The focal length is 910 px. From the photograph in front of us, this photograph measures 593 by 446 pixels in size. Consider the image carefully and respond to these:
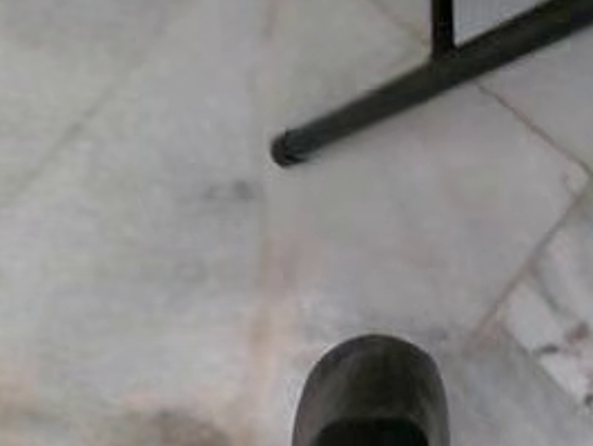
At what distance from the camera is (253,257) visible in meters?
0.65

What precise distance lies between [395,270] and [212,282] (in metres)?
0.13

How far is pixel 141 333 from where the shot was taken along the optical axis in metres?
0.64

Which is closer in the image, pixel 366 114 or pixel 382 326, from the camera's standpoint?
pixel 366 114

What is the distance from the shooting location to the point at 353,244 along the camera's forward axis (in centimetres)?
64.8

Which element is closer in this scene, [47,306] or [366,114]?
[366,114]

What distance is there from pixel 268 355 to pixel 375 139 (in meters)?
0.17

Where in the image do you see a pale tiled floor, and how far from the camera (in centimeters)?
(50,76), 68.0 centimeters

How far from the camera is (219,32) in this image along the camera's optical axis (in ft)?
2.23

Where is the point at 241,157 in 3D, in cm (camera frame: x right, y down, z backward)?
(-3.7, -4.5, -66.2)

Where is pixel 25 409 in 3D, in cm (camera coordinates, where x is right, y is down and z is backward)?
(-18.2, 12.8, -63.4)

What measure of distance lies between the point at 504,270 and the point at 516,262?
0.01 metres

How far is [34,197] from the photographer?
663 millimetres

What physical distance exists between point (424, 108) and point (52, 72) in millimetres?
263

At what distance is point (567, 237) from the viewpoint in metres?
0.64

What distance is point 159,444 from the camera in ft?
2.06

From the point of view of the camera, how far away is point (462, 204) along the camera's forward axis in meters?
0.65
